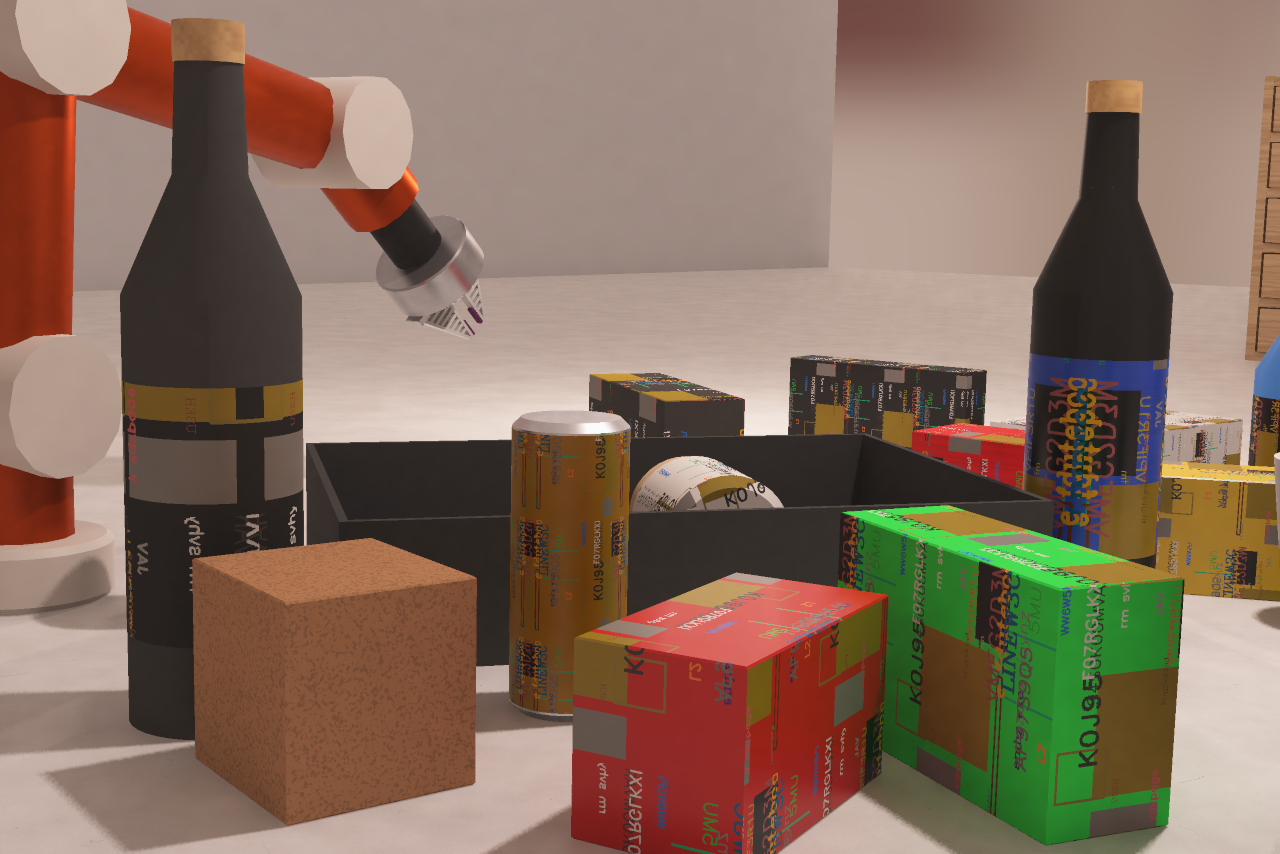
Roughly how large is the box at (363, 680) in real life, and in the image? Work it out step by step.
Physical size ≈ 11.6 cm
Edges: (194, 684), (475, 679)
Apparent size = √((475 - 194)² + (684 - 679)²) = 281 px
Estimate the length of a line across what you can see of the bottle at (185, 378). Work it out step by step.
Physical size ≈ 7.4 cm
Edges: (121, 379), (302, 377)
Apparent size = √((302 - 121)² + (379 - 377)²) = 181 px
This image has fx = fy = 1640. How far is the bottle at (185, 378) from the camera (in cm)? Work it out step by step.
Depth = focal length × physical size / apparent size = 1640 × 7.4 / 181 = 67.0 cm
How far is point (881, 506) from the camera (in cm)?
85.7
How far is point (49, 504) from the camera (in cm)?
91.3
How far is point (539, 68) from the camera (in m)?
4.93
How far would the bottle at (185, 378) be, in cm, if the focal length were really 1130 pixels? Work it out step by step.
Depth = focal length × physical size / apparent size = 1130 × 7.4 / 181 = 46.2 cm
